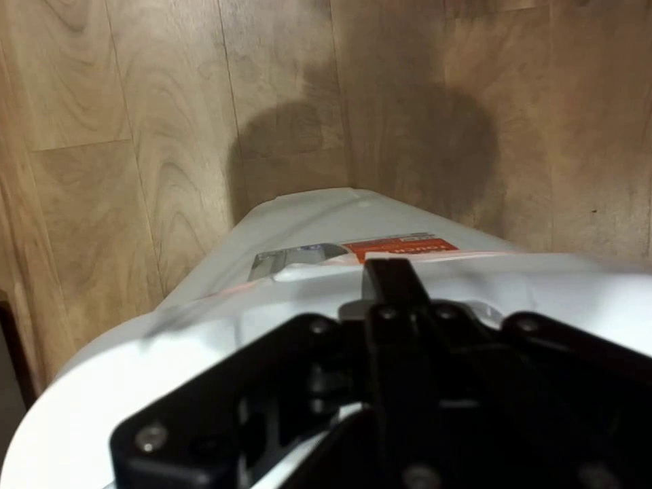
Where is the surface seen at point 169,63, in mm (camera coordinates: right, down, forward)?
(-220, -255, 691)

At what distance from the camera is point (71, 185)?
71.7 centimetres

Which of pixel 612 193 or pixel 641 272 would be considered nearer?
pixel 641 272

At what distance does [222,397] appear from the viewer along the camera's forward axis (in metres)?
0.094

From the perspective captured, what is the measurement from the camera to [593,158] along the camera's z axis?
76.2 cm

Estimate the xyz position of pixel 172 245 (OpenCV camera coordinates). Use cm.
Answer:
(-23.4, 0.2, 74.8)

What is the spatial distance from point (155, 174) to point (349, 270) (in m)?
0.587

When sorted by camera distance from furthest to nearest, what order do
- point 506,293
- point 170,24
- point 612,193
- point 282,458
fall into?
point 612,193
point 170,24
point 506,293
point 282,458

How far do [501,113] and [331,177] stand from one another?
26.2 cm

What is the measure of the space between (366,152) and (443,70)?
0.156 metres

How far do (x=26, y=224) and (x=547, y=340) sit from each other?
78.8cm

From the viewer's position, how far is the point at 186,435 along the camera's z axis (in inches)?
3.33

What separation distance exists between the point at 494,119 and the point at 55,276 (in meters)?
0.699

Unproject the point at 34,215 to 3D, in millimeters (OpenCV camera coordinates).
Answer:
(-434, -43, 723)

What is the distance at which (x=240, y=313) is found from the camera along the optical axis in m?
0.175

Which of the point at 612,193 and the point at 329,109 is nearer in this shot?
the point at 329,109

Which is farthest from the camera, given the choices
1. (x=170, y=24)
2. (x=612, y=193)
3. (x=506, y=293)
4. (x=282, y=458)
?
(x=612, y=193)

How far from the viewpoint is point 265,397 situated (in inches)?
3.91

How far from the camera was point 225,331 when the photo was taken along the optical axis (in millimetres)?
170

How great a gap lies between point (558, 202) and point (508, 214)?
0.253 ft

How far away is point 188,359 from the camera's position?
16.8 centimetres

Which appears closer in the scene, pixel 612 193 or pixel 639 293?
pixel 639 293

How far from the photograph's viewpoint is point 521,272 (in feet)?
0.614
